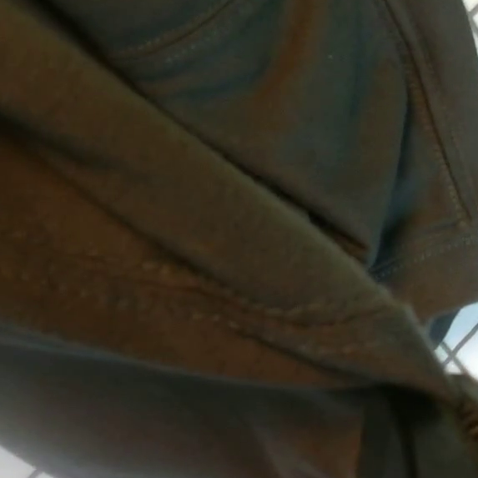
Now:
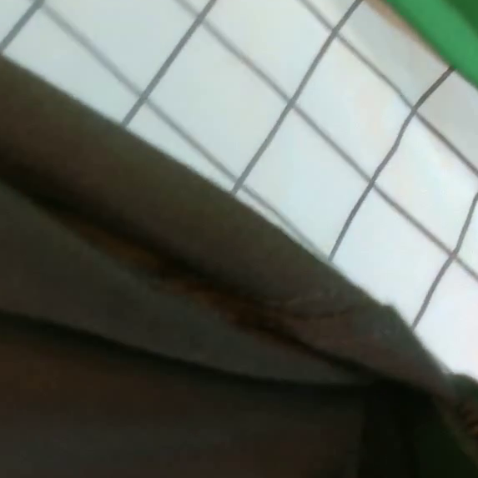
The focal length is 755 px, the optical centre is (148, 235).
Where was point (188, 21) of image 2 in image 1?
out of view
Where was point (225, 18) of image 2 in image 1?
out of view
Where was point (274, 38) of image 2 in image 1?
out of view
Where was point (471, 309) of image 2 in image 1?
out of view
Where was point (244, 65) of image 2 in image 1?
out of view
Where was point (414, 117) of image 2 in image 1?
out of view
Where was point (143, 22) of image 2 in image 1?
out of view
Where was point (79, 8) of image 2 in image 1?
out of view
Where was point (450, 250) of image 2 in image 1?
out of view
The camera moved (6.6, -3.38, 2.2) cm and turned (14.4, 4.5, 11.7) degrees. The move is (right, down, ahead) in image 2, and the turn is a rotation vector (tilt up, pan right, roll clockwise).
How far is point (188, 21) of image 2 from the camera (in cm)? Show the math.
In image 1: out of view, so can't triangulate
Estimated depth ≈ 28.2 cm
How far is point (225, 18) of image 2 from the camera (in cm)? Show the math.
In image 1: out of view, so can't triangulate
Estimated depth ≈ 28.9 cm
